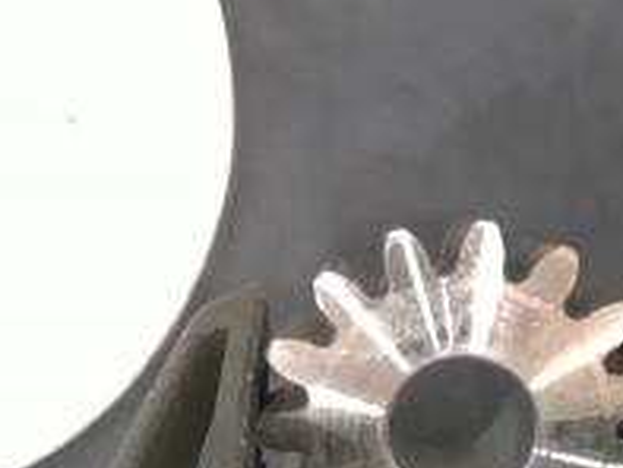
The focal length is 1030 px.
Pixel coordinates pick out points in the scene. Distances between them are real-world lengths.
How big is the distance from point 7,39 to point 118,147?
0.026 m

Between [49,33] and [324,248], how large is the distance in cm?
5.8

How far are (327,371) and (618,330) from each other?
0.029m

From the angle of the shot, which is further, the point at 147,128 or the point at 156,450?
the point at 147,128

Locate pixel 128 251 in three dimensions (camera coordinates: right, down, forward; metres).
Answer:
(-0.031, 0.003, 0.175)

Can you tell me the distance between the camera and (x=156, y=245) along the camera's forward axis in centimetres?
17.5

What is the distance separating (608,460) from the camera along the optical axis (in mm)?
99

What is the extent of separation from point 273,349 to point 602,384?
0.033 metres

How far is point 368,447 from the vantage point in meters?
0.101

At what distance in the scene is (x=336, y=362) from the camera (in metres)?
0.103

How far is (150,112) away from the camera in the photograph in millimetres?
176

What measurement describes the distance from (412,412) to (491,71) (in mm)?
91

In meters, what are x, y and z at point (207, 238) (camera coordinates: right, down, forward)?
(-0.017, 0.001, 0.174)

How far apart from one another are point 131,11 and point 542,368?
107 mm

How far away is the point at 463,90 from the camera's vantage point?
0.178 metres

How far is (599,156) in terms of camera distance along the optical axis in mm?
174

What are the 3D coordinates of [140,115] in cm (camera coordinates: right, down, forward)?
(-2.8, -1.9, 17.7)

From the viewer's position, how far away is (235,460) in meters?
0.089

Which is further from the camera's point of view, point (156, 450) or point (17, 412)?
point (17, 412)

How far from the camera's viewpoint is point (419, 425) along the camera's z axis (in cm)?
10.1
